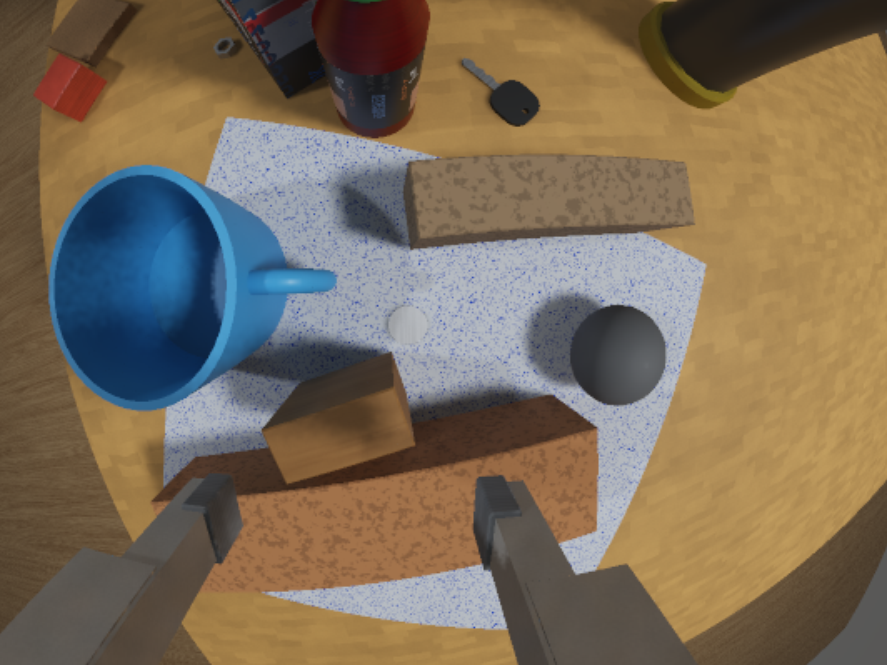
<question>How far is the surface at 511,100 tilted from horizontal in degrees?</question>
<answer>0°</answer>
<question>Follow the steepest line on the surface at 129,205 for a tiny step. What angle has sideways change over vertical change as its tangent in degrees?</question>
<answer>1°</answer>
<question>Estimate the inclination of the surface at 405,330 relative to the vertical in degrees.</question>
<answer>90°</answer>
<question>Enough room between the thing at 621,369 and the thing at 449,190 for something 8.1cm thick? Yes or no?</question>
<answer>no</answer>
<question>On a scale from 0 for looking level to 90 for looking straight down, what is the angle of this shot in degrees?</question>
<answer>79°</answer>
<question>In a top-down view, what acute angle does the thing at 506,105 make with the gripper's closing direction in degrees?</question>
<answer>43°</answer>
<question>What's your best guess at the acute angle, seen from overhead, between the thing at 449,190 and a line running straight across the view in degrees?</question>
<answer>6°</answer>
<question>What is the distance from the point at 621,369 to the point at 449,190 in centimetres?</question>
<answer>11.9cm</answer>
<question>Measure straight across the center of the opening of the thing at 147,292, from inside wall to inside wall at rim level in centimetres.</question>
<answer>9.1cm</answer>
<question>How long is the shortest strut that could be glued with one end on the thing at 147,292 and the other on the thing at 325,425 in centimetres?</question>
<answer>2.8cm</answer>
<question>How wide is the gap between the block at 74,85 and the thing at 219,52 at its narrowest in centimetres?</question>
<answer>9.1cm</answer>
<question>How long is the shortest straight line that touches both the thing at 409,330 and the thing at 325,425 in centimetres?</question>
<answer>0.6cm</answer>
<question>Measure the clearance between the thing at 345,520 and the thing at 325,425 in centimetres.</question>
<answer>1.1cm</answer>
